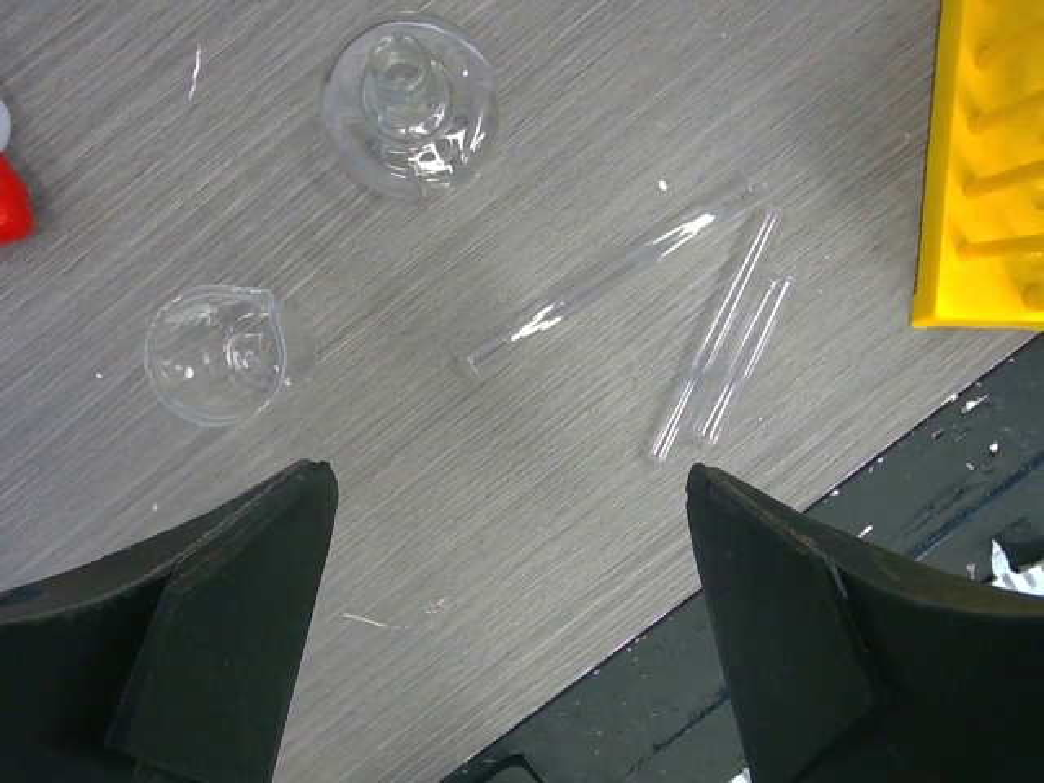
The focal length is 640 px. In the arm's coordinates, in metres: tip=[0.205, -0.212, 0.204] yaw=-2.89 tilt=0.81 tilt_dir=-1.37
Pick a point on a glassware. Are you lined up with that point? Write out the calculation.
Glassware: at (411, 88)
Going straight down, the gripper lands at: (494, 406)
Gap right in the image ≈ -0.034 m
Gap up in the image ≈ 0.133 m
Image right, in the arm's axes = (cos(yaw), sin(yaw)) = (cos(-2.89), sin(-2.89)) = (-0.969, -0.249)
Image up, in the arm's axes = (-sin(yaw), cos(yaw)) = (0.249, -0.969)
Move = gap right × image right + gap up × image up = -0.034 × (-0.969, -0.249) + 0.133 × (0.249, -0.969) = (0.066, -0.120) m
Target = tip + move = (0.205, -0.212) + (0.066, -0.120) = (0.271, -0.332) m
Distance to move = √(0.066² + (-0.120)²) = 0.137 m
Lined up (within 0.02 m)? 0.137 ≥ 0.02, so no
